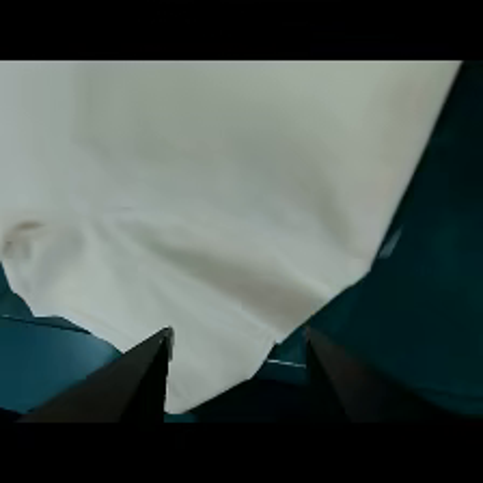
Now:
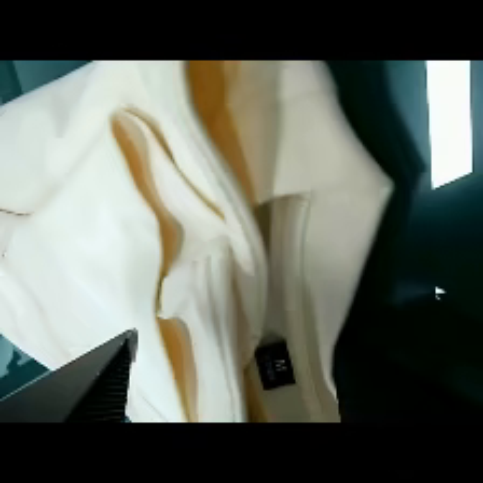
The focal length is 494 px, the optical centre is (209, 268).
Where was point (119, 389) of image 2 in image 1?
on the gripper
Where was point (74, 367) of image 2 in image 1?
on the gripper
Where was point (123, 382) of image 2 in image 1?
on the gripper
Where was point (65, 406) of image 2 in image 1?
on the gripper
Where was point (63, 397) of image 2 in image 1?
on the gripper
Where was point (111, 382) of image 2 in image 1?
on the gripper
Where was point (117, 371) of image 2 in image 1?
on the gripper
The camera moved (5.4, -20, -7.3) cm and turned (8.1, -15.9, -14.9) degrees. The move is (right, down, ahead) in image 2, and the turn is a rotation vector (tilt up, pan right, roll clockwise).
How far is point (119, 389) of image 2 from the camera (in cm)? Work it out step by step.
In image 1: it moves with the camera, so can't triangulate
Depth ≈ 14.6 cm
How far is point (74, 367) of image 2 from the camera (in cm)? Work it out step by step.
In image 1: it moves with the camera, so can't triangulate
Depth ≈ 13.4 cm
